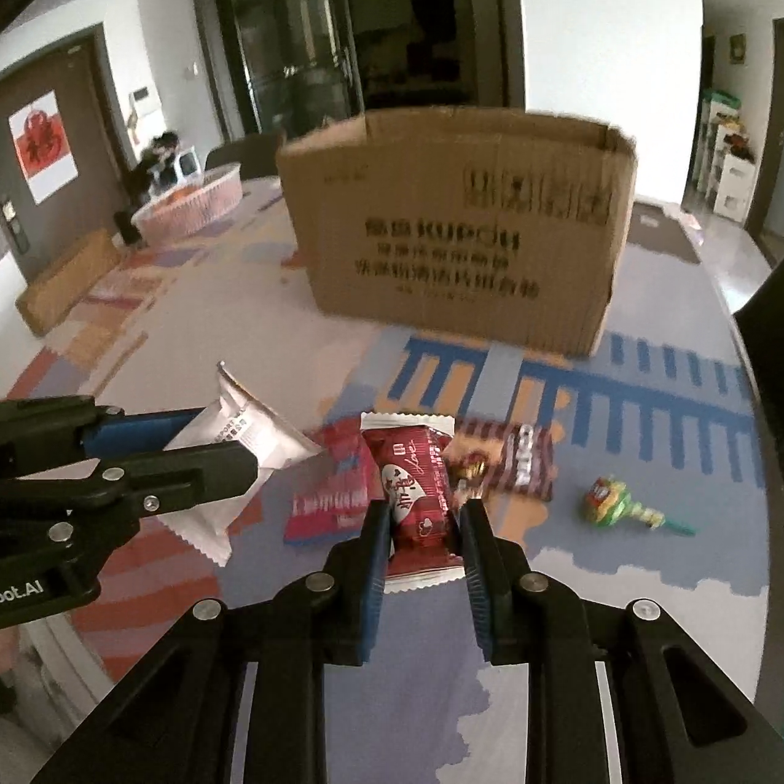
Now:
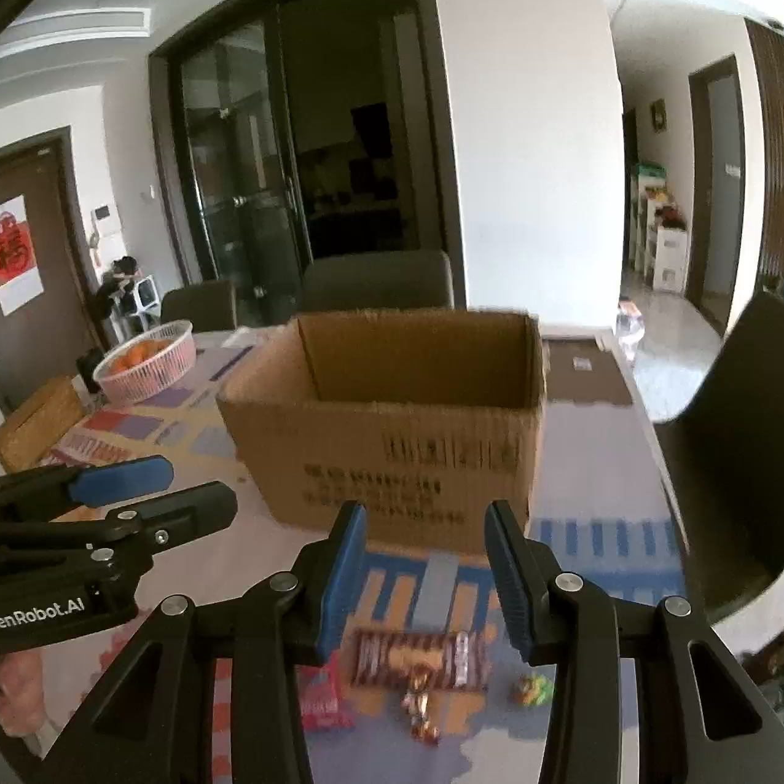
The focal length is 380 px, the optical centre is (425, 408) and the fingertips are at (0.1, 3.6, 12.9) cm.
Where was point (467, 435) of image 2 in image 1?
[557, 172]
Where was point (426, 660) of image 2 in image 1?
[483, 448]
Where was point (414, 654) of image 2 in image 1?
[469, 441]
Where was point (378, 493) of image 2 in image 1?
[445, 253]
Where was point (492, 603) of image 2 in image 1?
[560, 401]
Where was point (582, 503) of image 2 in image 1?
[654, 327]
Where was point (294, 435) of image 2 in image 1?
[361, 181]
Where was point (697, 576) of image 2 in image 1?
[767, 431]
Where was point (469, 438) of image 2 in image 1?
[559, 176]
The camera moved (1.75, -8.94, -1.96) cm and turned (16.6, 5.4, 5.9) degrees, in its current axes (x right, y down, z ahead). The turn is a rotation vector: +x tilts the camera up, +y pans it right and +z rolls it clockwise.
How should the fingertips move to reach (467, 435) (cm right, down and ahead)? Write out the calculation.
Match in image 1: (557, 172)
Lens distortion: too large to triangulate
Estimated depth ≈ 21.1 cm
Right of the camera = (x - centre x) * depth / focal length = (467 - 425) * 21.1 / 380 = 2.3 cm
Down from the camera = (y - centre y) * depth / focal length = (435 - 408) * 21.1 / 380 = 1.5 cm
From the fingertips = (right, down, depth) - fingertips = (2.3, 1.5, 21.1) - (0.1, 3.6, 12.9) = (2.2, -2.1, 8.2) cm
Would closing now pinch that exact spot? no
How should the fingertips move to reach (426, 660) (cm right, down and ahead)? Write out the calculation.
Match in image 1: (483, 448)
Lens distortion: too large to triangulate
Estimated depth ≈ 21.4 cm
Right of the camera ≈ 0.1 cm
Down from the camera ≈ 16.8 cm
From the fingertips = (right, down, depth) - fingertips = (0.1, 16.8, 21.4) - (0.1, 3.6, 12.9) = (0.0, 13.2, 8.5) cm
Would closing now pinch that exact spot? no
